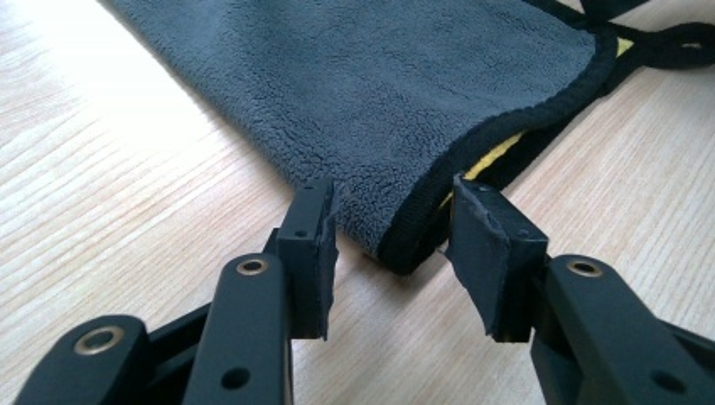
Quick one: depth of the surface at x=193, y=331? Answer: Close to 0.068 m.
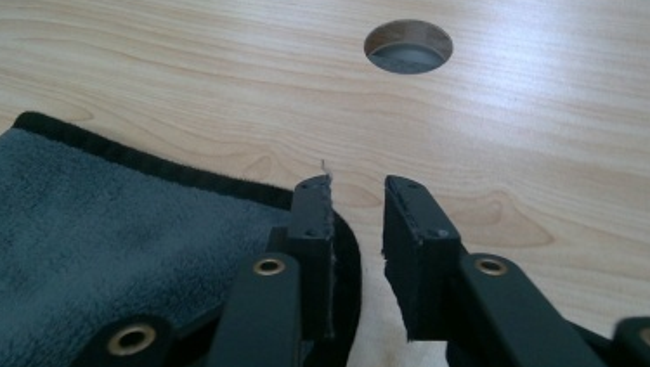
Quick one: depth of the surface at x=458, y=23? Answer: Close to 0.225 m.
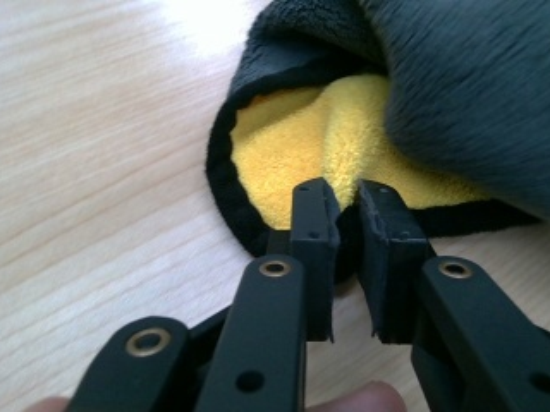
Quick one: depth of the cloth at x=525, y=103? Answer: Close to 0.081 m.
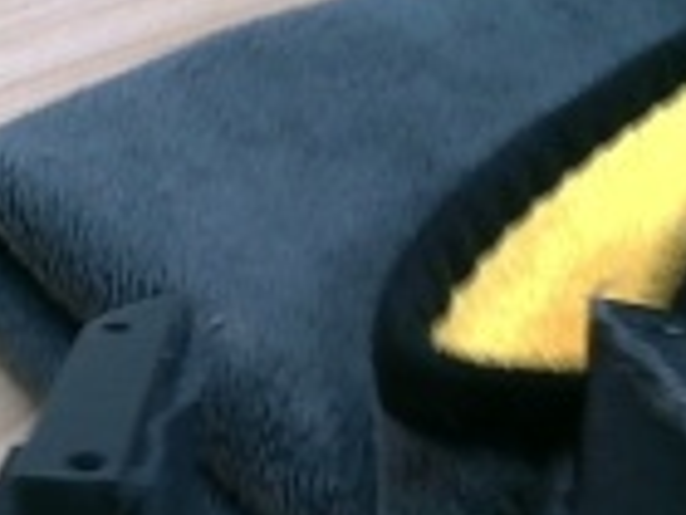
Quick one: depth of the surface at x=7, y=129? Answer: Close to 0.164 m.
